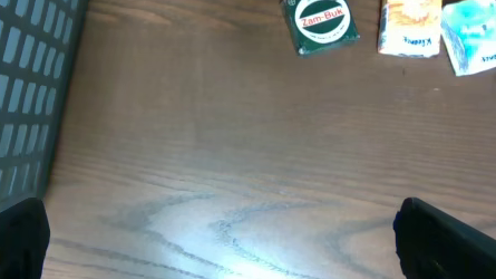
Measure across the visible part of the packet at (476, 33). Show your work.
True size ≈ 7.1 cm
Opposite edges: (465, 0), (488, 68)
Size in pixels = √((488 − 465)² + (68 − 0)²) = 72 px
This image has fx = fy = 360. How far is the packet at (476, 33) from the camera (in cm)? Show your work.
Distance from the camera = focal length × true size ÷ size in pixels = 360 × 7.1 ÷ 72 = 35.5 cm
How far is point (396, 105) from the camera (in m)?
0.381
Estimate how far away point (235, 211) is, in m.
0.378
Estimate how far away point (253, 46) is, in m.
0.398
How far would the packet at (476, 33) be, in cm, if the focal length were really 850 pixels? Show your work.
Distance from the camera = focal length × true size ÷ size in pixels = 850 × 7.1 ÷ 72 = 83.8 cm
